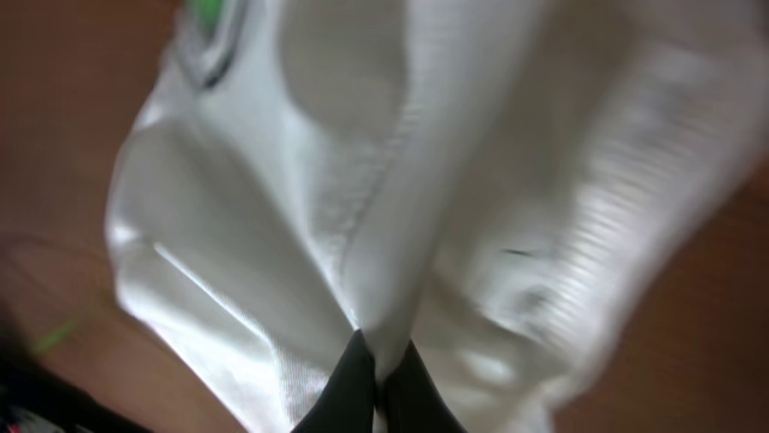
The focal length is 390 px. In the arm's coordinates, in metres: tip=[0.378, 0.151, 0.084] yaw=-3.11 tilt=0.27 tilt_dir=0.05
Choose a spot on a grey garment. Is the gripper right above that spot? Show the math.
Grey garment: pixel (439, 173)
Spot straight below the gripper: (434, 217)
Gap right in the picture ≈ 0.001 m
Gap up in the picture ≈ 0.019 m
Picture right, in the arm's axes = (cos(yaw), sin(yaw)) = (cos(-3.11), sin(-3.11)) = (-1.000, -0.032)
Picture up, in the arm's axes = (-sin(yaw), cos(yaw)) = (0.032, -1.000)
Move = gap right × picture right + gap up × picture up = 0.001 × (-1.000, -0.032) + 0.019 × (0.032, -1.000) = (0.000, -0.019) m
Goal = tip + move = (0.378, 0.151) + (0.000, -0.019) = (0.378, 0.132) m
Distance to move = √(0.000² + (-0.019)²) = 0.019 m
Lined up (within 0.02 m)? 0.019 < 0.02, so yes
